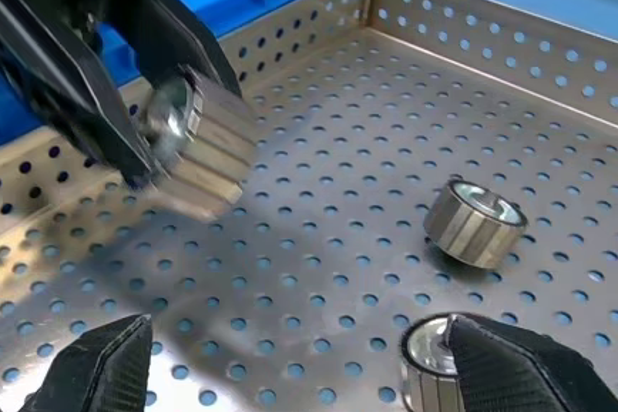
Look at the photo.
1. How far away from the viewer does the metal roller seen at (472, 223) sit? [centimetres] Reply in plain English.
About 21.5 cm from the camera.
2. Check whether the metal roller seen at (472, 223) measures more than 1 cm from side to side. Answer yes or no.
Yes.
